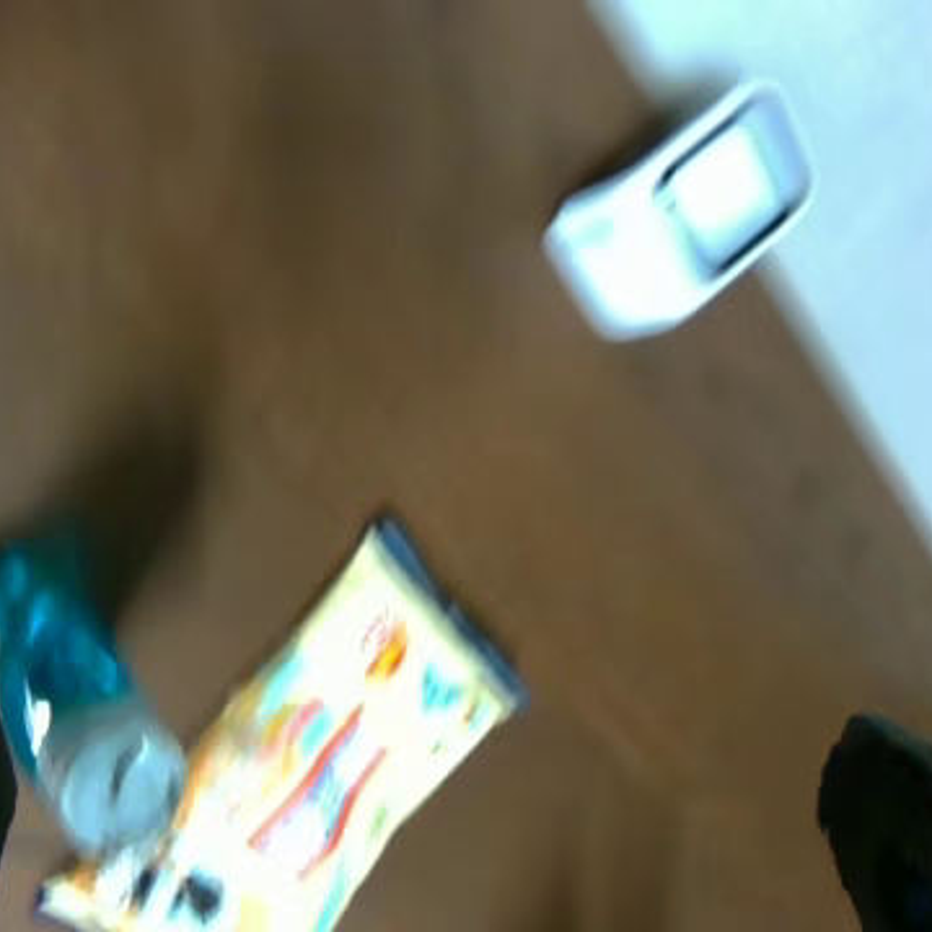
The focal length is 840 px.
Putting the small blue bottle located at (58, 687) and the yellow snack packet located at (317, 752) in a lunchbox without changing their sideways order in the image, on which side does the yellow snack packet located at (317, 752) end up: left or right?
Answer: Right.
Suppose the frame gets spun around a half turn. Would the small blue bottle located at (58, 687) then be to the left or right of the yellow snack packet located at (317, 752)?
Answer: Right.
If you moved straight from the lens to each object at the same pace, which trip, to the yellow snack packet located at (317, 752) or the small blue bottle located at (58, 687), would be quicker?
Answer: The small blue bottle.
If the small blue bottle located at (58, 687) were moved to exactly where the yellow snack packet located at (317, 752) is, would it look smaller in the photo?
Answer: Yes.
